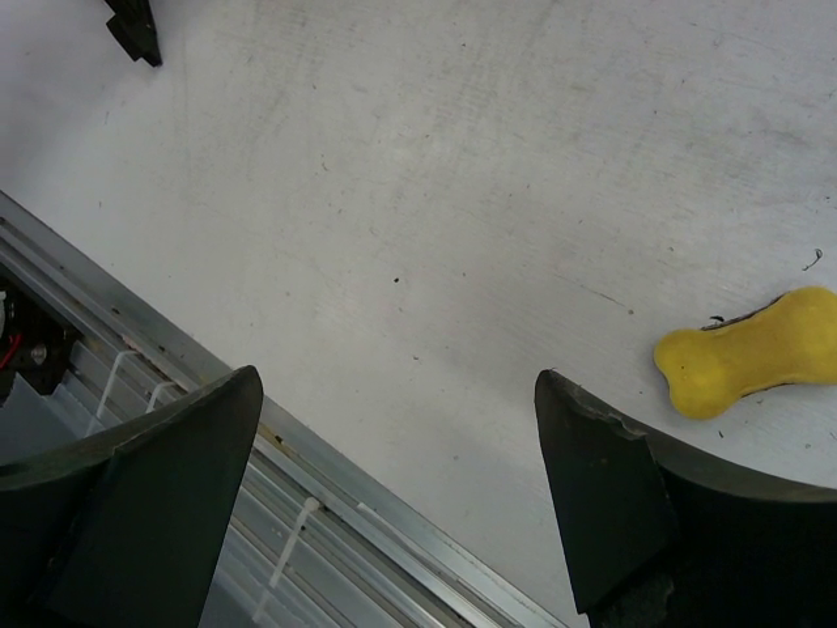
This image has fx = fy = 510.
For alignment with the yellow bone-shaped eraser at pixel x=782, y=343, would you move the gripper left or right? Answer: From what I can see, right.
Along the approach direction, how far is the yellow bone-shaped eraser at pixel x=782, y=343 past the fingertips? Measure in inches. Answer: Approximately 1.7 in.
